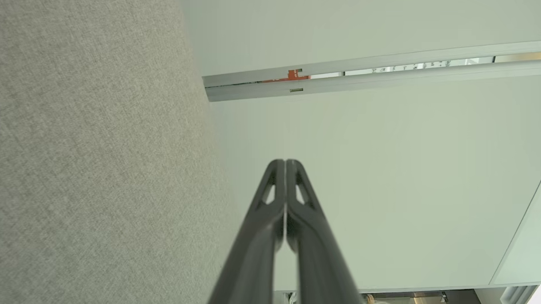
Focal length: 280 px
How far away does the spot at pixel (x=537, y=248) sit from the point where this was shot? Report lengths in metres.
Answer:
0.962 m
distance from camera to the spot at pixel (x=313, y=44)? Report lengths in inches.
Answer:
26.5 in
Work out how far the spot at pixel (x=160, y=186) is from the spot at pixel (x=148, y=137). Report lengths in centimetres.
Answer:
4.8 cm
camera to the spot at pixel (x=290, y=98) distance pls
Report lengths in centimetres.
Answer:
75.3 cm
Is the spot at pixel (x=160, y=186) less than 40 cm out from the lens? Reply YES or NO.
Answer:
YES
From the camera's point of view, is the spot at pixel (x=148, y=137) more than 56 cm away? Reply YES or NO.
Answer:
NO
